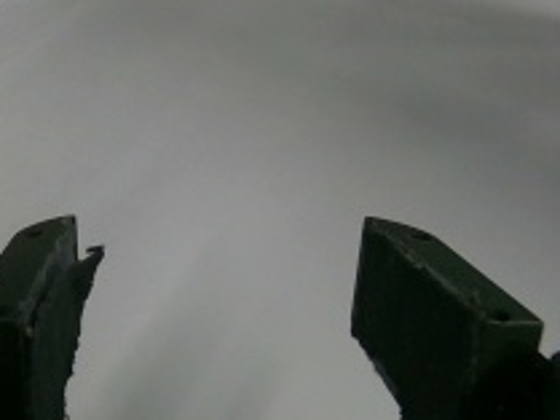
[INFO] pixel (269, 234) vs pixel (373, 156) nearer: Pixel (269, 234)
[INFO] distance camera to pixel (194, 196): 23cm
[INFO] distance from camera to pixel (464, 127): 31cm
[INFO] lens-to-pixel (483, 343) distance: 8cm
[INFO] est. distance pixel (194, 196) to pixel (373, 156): 9cm
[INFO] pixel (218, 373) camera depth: 19cm
